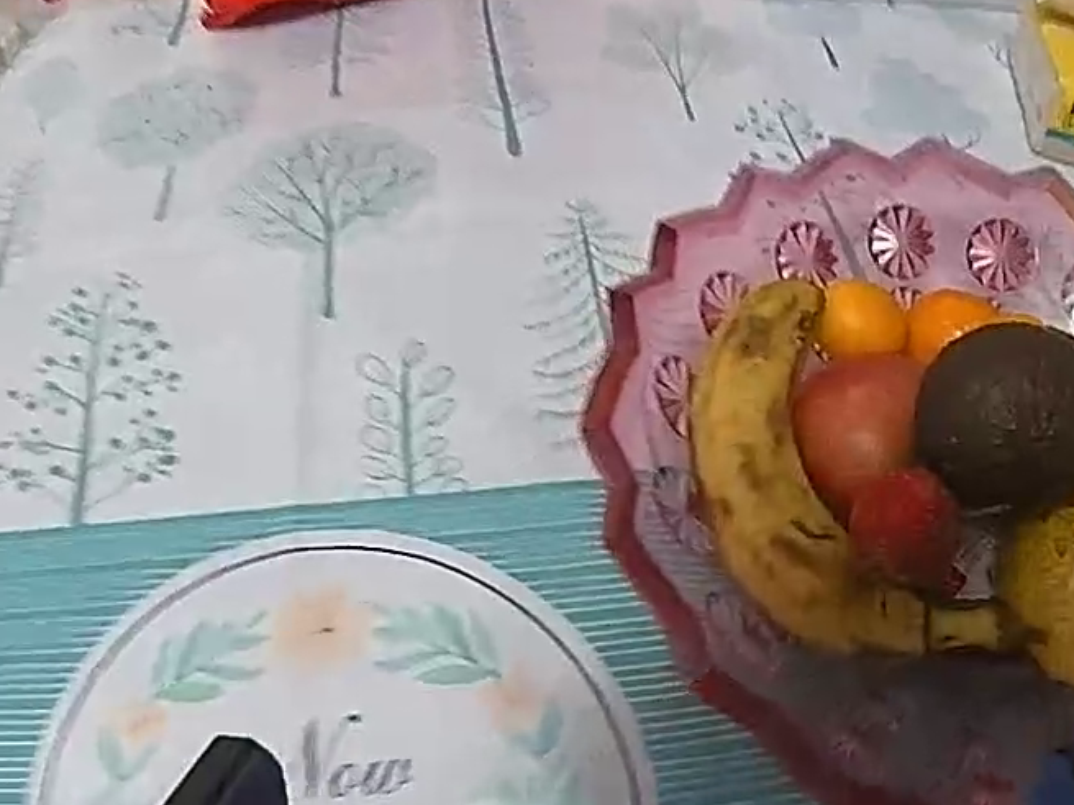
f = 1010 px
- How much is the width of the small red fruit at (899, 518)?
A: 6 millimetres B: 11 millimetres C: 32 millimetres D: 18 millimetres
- C
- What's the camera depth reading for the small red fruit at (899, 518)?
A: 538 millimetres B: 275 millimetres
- B
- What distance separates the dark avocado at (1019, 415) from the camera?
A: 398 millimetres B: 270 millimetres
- B
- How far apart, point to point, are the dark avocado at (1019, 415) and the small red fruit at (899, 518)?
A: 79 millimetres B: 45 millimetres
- B
